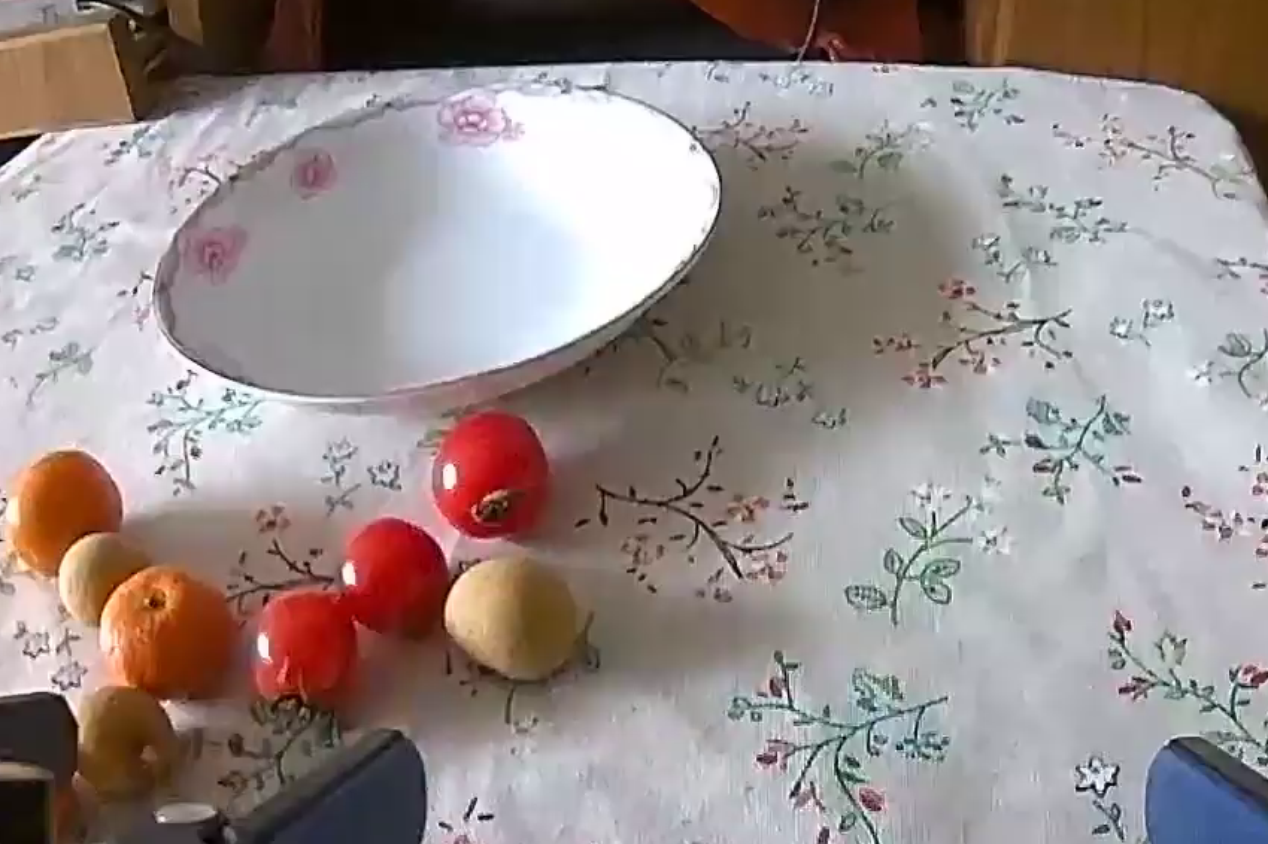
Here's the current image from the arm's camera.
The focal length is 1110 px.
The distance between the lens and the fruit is 24 cm.
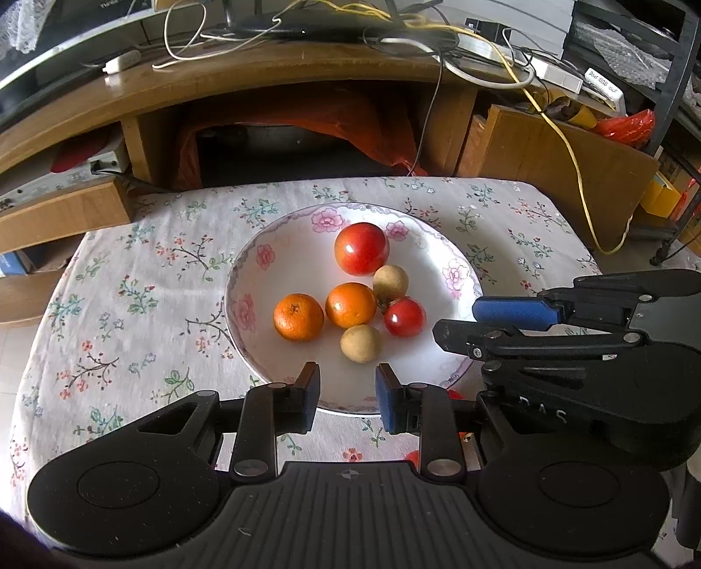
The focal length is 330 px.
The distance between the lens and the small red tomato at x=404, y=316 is 22 cm.
